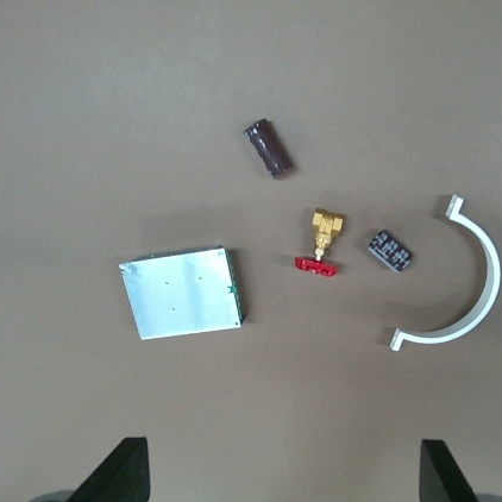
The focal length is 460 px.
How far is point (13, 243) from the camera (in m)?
0.579
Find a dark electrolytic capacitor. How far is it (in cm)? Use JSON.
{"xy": [263, 136], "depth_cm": 50.6}
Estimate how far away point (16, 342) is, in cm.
62.0
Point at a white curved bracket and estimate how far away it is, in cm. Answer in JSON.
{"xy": [477, 314], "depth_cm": 55.2}
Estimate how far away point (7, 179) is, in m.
0.556
